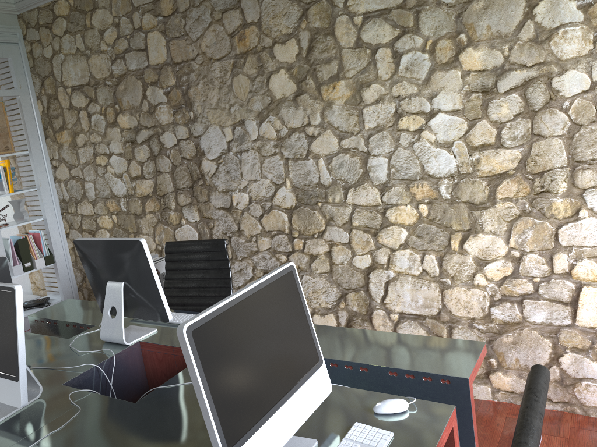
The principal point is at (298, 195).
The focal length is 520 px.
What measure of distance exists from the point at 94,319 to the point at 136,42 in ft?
6.28

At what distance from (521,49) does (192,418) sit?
2.07 metres

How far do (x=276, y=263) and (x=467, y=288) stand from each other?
47.8 inches

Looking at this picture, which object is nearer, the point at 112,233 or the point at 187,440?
the point at 187,440

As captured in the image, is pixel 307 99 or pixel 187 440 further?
pixel 307 99

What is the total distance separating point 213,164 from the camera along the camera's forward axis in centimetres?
345

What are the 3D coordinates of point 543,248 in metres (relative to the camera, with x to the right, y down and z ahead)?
(1.18, 0.26, 2.49)

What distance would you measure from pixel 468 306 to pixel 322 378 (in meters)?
1.46

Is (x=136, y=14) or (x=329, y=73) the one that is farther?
(x=136, y=14)

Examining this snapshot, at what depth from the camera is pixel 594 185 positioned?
7.60ft

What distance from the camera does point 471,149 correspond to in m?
2.57

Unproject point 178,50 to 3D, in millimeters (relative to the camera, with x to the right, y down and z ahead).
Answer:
(-796, -956, 3413)

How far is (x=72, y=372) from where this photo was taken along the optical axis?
2.14m

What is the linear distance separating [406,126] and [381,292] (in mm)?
969

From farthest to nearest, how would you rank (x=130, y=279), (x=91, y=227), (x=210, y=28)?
(x=91, y=227) > (x=210, y=28) > (x=130, y=279)

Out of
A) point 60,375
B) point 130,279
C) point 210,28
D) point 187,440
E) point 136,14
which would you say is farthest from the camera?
point 136,14

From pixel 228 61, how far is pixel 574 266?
2235 millimetres

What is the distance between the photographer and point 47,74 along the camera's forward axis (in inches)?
164

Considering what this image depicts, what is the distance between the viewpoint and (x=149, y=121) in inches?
144

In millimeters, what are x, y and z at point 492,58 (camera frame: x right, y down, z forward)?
(913, -643, 2432)

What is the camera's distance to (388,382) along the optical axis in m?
1.83

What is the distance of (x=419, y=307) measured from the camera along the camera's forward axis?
2.89 metres

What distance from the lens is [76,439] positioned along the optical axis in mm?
1643
